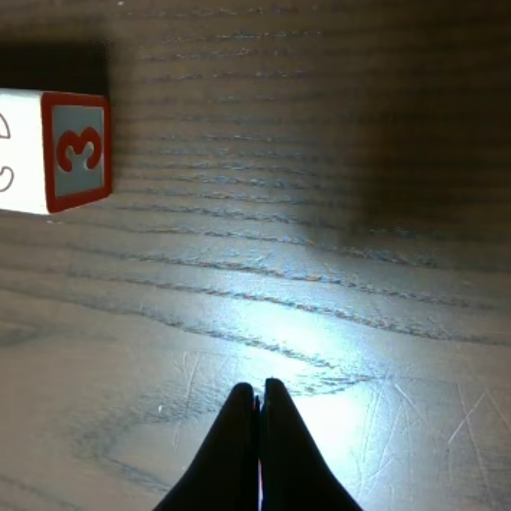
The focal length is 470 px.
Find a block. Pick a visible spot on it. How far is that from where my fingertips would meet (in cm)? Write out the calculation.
Where the fingertips would meet: pixel (248, 421), depth ≈ 9.5 cm
Block: pixel (25, 137), depth ≈ 10.9 cm
Forward = object depth − fingertip depth = 10.9 − 9.5 = 1.4 cm
Right of the fingertips ≈ -5.2 cm
Down from the fingertips ≈ -6.1 cm
Straight-line distance = √(forward² + right² + down²) = √(1.4² + (-5.2)² + (-6.1)²) = 8.1 cm
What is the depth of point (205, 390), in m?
0.149
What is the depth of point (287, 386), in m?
0.141
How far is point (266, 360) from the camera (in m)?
0.141
